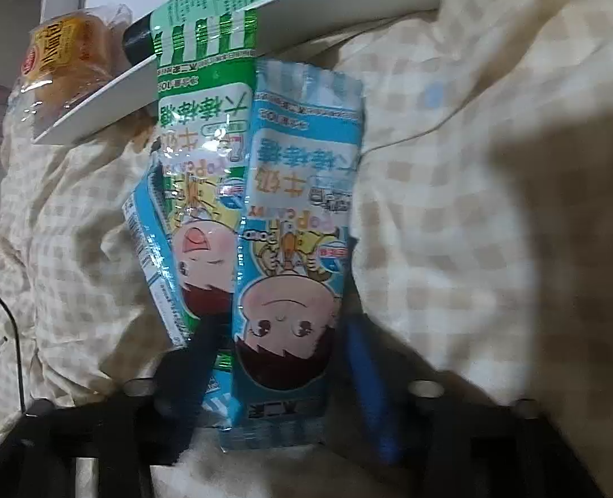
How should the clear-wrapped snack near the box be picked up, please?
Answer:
Gently, without squashing it
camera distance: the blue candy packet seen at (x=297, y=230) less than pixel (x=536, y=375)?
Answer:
No.
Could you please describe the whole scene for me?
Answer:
Several candy packets with cartoon faces lie in a pile on a checked, rumpled cloth, with dark gripper fingers at the bottom of the view. Behind them is a shallow box, with a clear-wrapped snack and a tube with a black cap near its edge.
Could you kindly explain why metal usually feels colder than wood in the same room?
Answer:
Metal conducts heat away from your skin faster than wood does.
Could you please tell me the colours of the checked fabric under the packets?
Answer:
Cream and beige
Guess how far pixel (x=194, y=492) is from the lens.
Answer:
About 85 mm from the camera.
